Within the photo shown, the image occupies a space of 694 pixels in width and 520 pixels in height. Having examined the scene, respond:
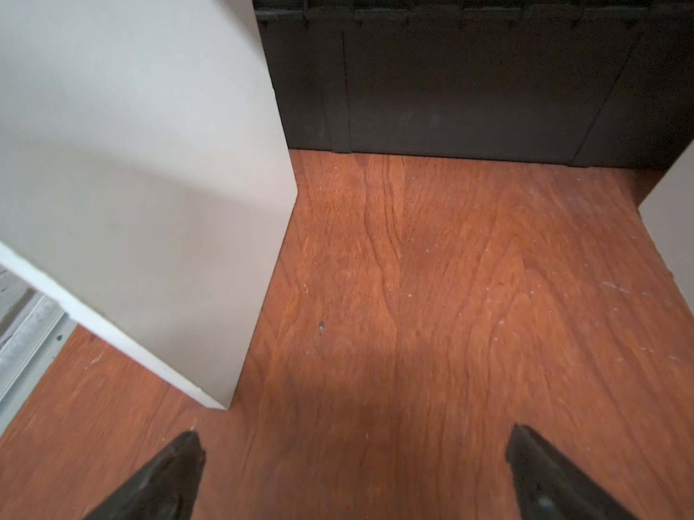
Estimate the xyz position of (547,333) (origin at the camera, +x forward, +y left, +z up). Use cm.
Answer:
(16.4, -10.7, -3.6)

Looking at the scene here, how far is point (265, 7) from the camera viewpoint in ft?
0.606

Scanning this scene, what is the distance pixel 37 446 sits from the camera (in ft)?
0.533

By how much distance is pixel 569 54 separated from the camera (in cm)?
17.1

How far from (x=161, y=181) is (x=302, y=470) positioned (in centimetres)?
12.3

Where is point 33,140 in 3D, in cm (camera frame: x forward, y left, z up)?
(7.4, 7.0, 2.5)

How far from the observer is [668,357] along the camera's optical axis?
151 mm

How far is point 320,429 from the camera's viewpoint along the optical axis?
0.149 m

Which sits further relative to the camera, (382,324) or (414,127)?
(414,127)

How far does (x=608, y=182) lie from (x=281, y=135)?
0.759ft

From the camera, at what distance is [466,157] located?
0.799ft

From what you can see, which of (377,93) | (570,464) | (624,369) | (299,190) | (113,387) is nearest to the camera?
(570,464)

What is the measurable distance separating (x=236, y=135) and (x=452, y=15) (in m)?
0.130

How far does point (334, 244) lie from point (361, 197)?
0.147 ft

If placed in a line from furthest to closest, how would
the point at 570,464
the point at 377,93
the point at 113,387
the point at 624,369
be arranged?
the point at 377,93, the point at 113,387, the point at 624,369, the point at 570,464

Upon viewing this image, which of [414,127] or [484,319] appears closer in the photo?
[484,319]

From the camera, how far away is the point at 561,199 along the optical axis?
21.5 cm

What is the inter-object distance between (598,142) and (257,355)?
0.846 ft

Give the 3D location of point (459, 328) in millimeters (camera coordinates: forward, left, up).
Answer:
(171, -62, -35)

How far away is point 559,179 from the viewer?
225 mm

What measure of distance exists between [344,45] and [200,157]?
0.392 feet

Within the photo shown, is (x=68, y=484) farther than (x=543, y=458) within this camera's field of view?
Yes

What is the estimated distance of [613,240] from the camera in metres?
0.193
